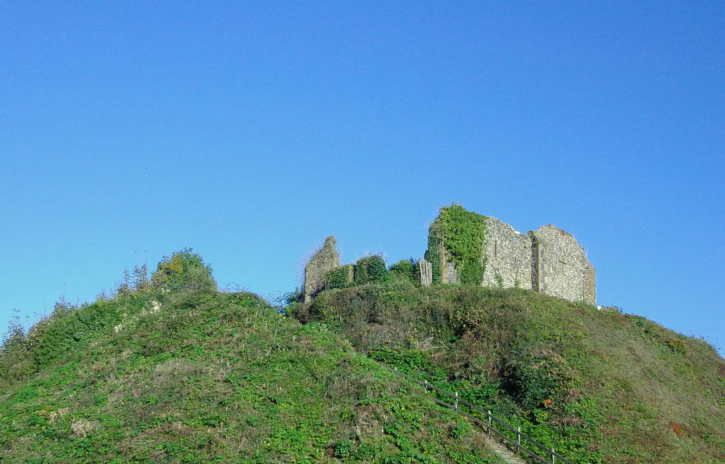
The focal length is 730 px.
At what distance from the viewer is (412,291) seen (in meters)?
29.3

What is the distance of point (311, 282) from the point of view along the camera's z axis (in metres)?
35.3

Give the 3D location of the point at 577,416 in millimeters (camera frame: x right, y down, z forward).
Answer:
(5996, 5147, 20344)

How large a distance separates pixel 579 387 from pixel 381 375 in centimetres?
585

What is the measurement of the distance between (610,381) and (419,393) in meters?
6.10

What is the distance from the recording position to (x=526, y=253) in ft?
111

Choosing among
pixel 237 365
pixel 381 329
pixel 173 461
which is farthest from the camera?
pixel 381 329

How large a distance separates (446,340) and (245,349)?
7.06m

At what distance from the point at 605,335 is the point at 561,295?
7.64 m

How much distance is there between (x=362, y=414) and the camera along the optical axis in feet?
63.8

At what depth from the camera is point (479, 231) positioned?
33.4 metres

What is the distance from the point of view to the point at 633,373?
23875mm

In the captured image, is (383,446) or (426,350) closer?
(383,446)

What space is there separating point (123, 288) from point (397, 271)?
13.1m

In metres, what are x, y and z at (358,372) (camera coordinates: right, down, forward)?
(-0.12, 4.20, 21.78)

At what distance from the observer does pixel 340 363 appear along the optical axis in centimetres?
2267

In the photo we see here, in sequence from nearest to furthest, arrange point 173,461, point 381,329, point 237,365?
point 173,461, point 237,365, point 381,329

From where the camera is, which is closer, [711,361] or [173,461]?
[173,461]

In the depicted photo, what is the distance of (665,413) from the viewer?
22016 mm

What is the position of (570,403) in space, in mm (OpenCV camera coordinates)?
(5926, 4892, 20766)

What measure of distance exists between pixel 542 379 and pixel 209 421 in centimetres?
976

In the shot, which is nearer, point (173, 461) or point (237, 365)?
point (173, 461)

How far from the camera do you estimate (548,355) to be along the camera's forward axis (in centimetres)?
2289
